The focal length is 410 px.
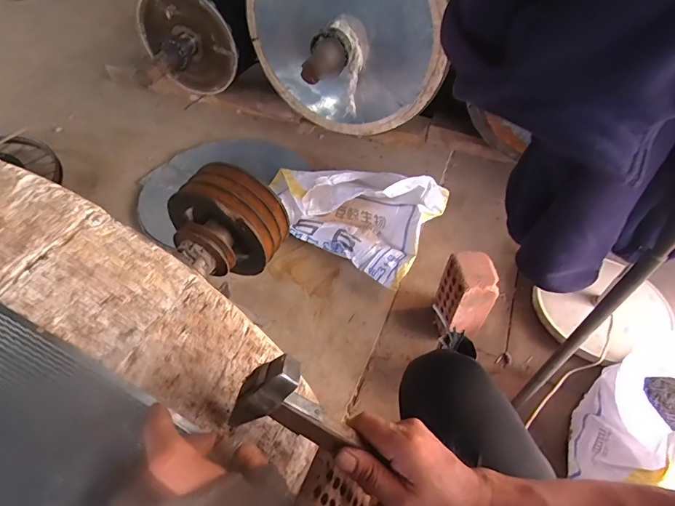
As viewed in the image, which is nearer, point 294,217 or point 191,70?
point 294,217

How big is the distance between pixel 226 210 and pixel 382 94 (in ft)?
2.420

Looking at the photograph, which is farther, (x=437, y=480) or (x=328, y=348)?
(x=328, y=348)

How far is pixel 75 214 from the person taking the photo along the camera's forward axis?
0.332 meters

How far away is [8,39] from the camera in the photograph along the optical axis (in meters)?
1.734

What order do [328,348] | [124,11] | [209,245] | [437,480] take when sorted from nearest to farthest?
[437,480], [209,245], [328,348], [124,11]

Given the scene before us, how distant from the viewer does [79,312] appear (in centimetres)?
30.1

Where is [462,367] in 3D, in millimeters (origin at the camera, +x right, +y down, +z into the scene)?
(162, 148, 524)

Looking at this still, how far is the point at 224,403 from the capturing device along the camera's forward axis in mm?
340

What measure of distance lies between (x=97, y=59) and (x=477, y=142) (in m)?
1.558

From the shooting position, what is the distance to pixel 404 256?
1.073 meters

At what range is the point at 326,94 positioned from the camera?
1400 millimetres

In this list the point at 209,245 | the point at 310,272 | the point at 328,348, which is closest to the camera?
the point at 209,245

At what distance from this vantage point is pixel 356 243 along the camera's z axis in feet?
3.599

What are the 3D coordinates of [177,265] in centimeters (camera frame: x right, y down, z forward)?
(-13.7, 1.1, 34.8)

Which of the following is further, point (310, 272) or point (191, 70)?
point (191, 70)

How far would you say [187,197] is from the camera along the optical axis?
0.650 metres

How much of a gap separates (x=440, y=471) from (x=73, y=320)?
0.997 ft

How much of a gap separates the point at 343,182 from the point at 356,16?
1.414ft

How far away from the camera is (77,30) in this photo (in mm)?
1807

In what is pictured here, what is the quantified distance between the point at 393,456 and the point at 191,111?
141.1cm

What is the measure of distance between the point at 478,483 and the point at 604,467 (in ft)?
1.608

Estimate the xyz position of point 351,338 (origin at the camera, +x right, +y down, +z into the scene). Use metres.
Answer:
(0.035, 0.210, 0.999)
